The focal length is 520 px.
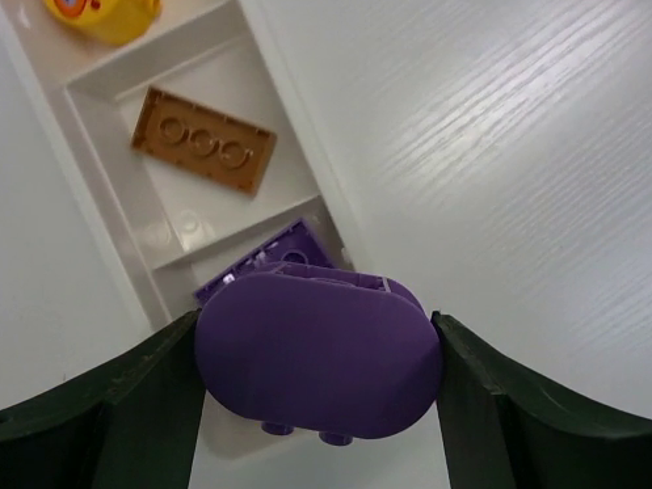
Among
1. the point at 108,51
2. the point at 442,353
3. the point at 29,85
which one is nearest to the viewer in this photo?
the point at 442,353

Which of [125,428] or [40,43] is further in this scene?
[40,43]

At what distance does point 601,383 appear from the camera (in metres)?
0.25

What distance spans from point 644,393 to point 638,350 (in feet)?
0.07

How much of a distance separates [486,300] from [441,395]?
5.28 inches

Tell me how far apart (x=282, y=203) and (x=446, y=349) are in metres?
0.15

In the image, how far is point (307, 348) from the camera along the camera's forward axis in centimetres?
12.6

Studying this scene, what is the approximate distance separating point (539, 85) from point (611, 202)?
2.58 inches

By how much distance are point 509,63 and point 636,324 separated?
14.0cm

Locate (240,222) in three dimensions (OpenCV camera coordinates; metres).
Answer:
(-0.043, -0.011, 0.260)

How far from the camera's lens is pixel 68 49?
238 millimetres

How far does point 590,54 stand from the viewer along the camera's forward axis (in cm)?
23.7

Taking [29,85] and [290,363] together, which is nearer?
[290,363]

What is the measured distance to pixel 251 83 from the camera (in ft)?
0.83

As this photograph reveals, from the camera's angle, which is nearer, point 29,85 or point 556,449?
point 556,449

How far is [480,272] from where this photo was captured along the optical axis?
0.25 meters

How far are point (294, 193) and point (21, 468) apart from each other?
201 mm

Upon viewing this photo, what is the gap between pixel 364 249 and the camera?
0.20 m

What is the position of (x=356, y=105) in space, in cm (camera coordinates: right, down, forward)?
(1.5, -6.7, 25.1)

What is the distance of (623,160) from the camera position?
239 mm

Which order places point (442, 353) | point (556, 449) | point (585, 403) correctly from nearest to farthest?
point (556, 449) < point (585, 403) < point (442, 353)

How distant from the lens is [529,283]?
9.75 inches

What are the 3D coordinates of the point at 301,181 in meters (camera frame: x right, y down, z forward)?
(-0.012, -0.031, 0.253)
